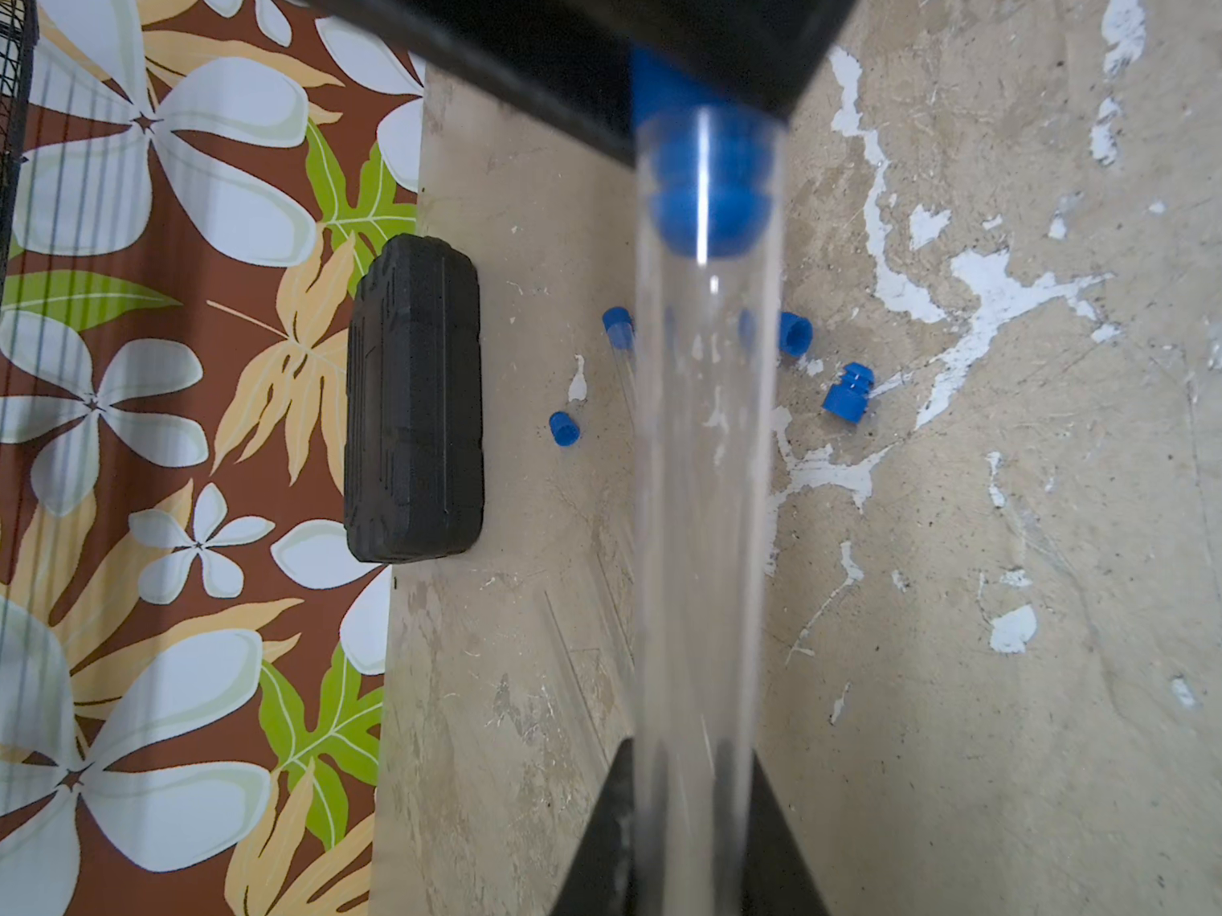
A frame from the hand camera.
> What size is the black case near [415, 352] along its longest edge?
0.240 metres
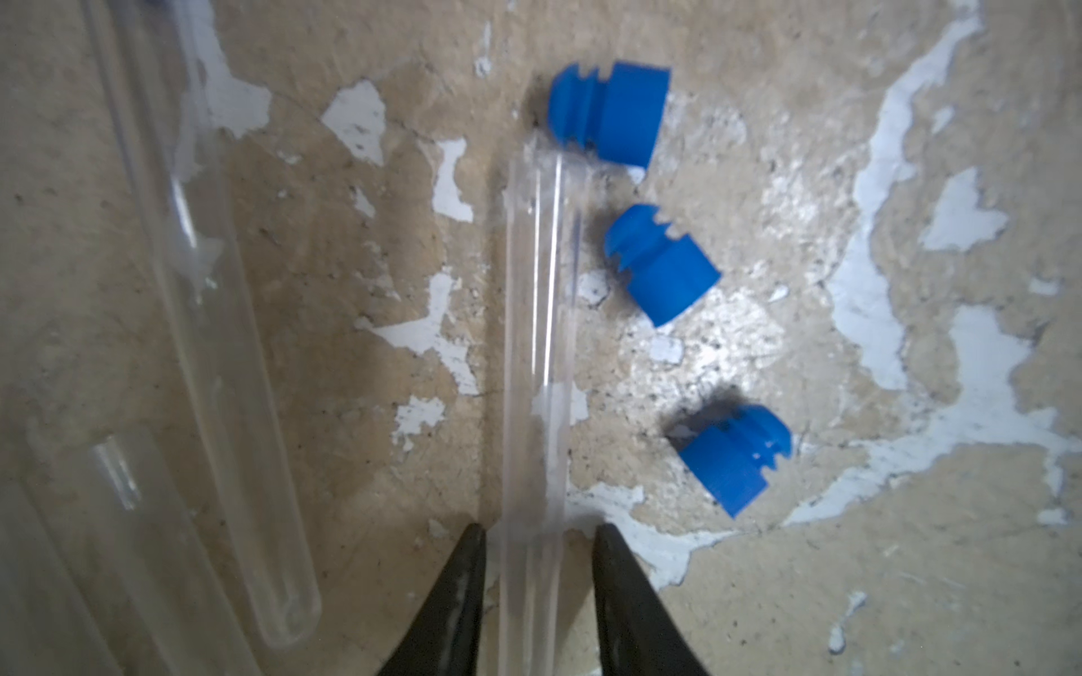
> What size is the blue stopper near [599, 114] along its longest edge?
0.021 metres
